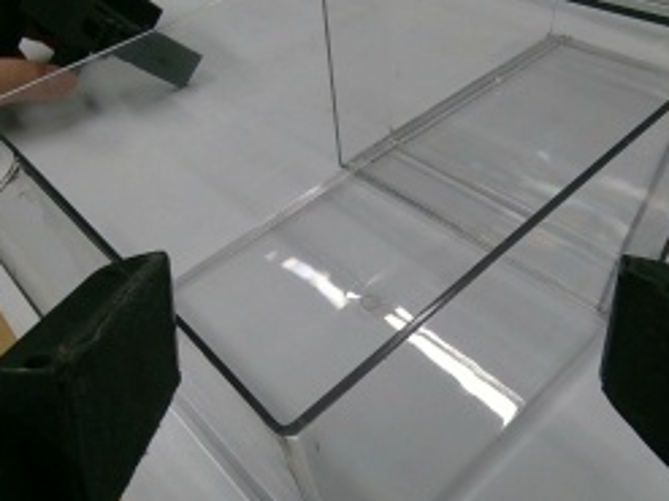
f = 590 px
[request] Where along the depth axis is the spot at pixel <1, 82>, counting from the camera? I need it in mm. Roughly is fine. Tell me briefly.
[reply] Somewhere near 320 mm.
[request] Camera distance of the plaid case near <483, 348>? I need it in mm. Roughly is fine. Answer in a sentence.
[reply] I'd need a view that shows the plaid case, and this one doesn't.
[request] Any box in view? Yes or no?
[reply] yes
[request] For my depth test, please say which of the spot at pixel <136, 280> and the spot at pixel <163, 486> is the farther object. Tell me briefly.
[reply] Probably the spot at pixel <163, 486>.
